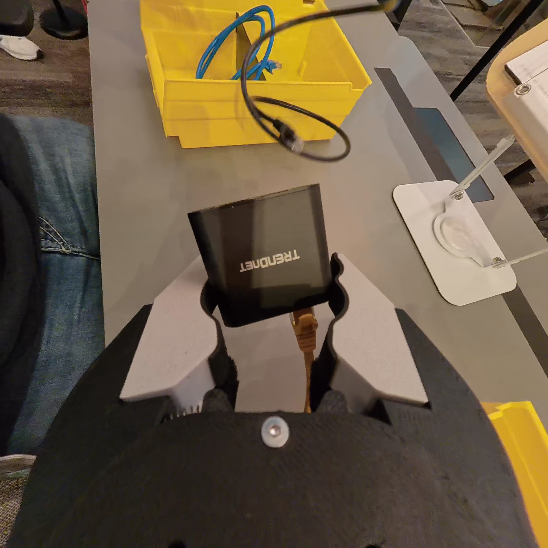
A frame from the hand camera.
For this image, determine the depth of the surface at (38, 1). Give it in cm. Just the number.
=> 134.7
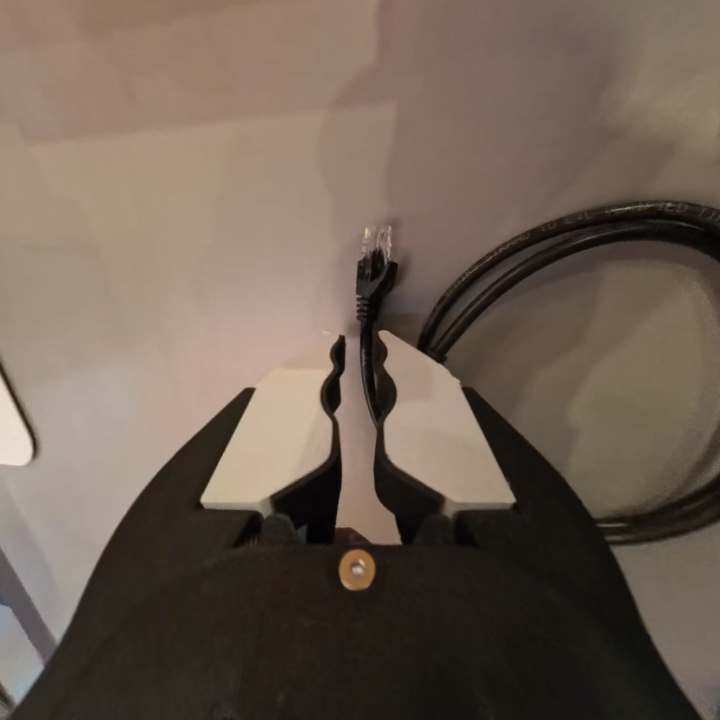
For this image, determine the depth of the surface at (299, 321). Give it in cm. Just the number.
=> 15.5
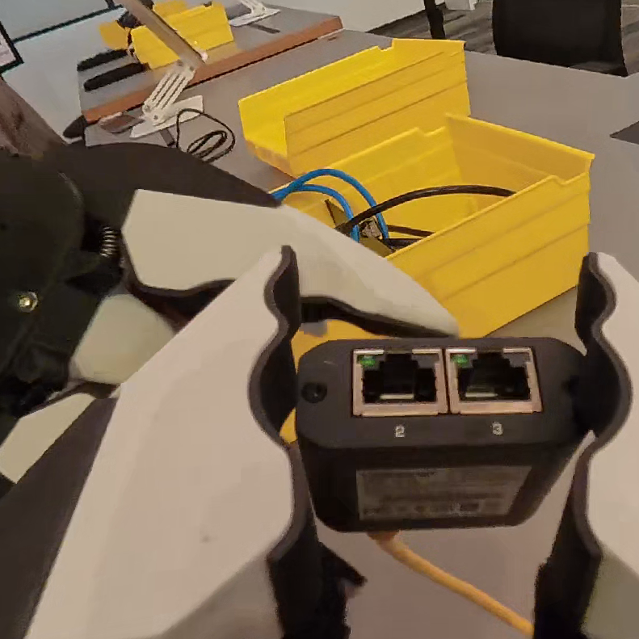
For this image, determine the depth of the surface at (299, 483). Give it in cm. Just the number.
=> 7.9
